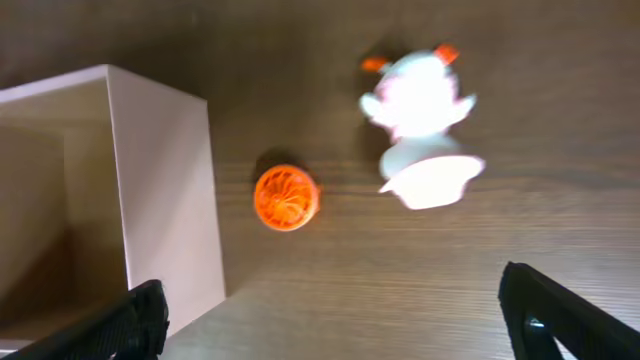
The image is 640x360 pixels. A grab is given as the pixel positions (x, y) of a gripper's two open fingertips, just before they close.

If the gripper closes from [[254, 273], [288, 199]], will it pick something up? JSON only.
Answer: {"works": false, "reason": "finger_hits_object"}

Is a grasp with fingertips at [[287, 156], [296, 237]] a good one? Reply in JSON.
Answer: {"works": true}

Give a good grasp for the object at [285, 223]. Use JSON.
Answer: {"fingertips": [[286, 154], [297, 238]]}

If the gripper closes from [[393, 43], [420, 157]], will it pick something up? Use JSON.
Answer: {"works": false, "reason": "finger_hits_object"}

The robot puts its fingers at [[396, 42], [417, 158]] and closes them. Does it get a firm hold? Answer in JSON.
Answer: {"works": false, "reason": "finger_hits_object"}

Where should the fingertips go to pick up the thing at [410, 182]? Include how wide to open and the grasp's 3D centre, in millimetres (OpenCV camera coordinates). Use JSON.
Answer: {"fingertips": [[358, 130], [465, 81]], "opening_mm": 82, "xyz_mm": [68, -53, 239]}

